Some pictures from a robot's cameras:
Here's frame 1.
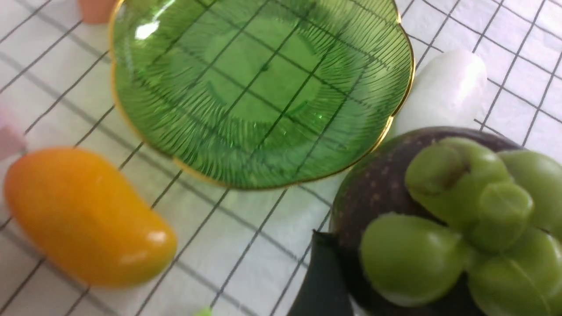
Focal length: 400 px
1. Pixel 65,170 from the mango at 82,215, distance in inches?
1.5
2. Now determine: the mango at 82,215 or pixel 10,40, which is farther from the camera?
pixel 10,40
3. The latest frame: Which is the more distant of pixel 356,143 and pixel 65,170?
pixel 356,143
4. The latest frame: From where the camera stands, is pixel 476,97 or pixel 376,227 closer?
pixel 376,227
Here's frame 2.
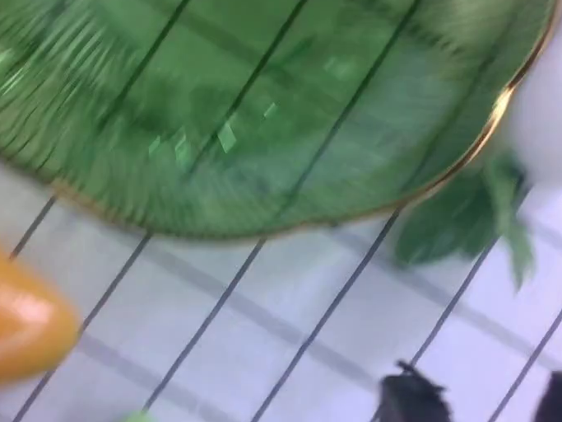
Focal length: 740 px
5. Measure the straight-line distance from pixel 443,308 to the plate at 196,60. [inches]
5.6
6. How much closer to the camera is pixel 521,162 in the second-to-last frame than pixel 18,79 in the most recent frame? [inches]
8.1
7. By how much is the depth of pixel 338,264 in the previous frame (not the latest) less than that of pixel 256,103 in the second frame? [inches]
8.4
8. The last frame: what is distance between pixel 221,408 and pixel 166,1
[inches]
6.6
